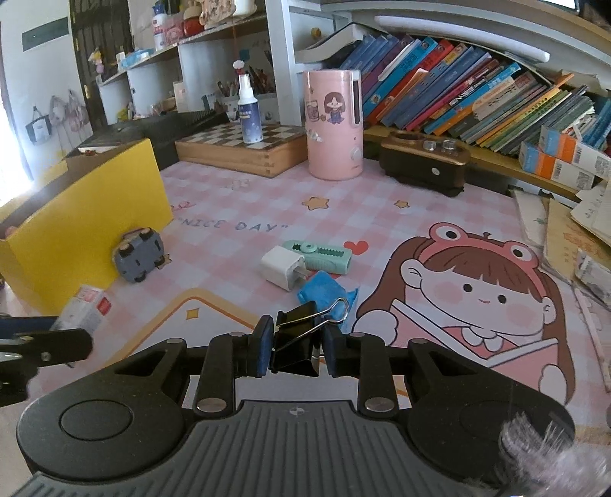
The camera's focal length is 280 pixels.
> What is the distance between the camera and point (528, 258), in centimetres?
23.9
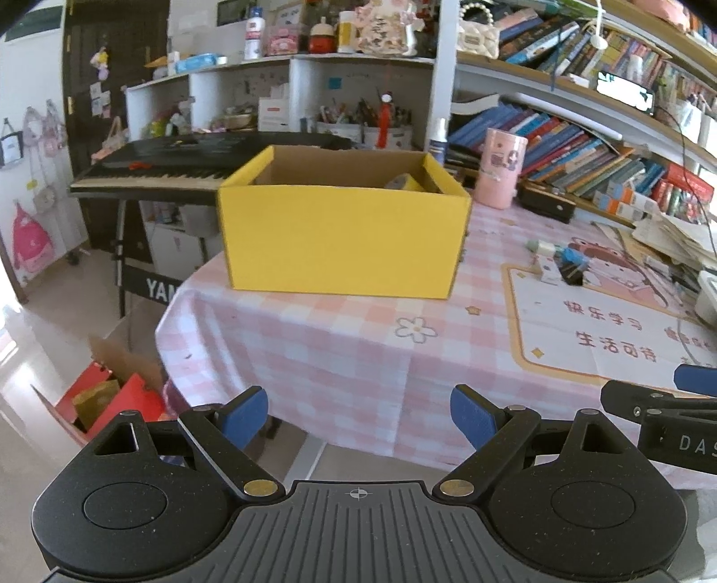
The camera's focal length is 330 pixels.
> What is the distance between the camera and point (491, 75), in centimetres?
65.1
